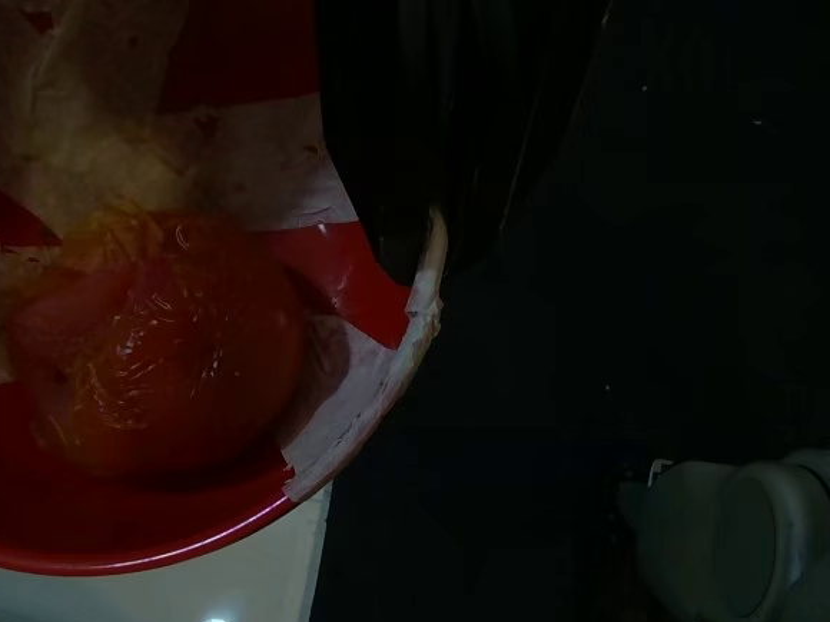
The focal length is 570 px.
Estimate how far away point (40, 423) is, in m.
0.132
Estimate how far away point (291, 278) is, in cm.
15.3
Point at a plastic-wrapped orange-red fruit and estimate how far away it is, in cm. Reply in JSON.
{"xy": [158, 343], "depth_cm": 13.2}
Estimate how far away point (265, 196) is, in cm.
16.3
